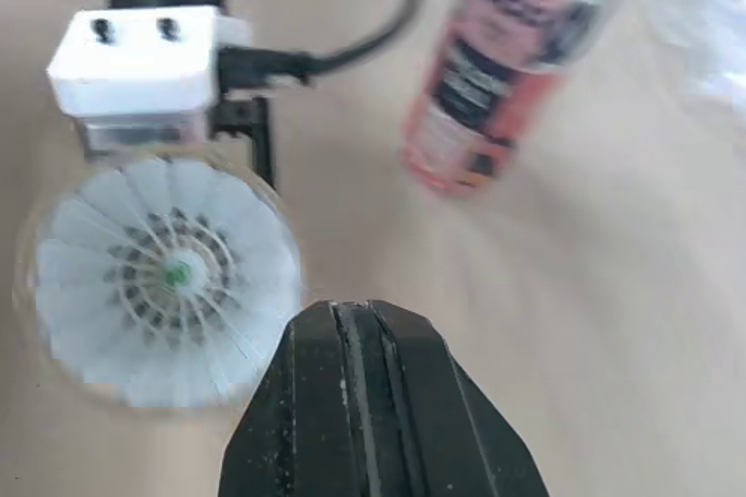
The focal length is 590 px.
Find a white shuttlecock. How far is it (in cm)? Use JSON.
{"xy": [168, 278], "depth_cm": 15.9}
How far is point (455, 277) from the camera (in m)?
0.310
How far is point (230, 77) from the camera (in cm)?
17.3
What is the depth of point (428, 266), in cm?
31.1
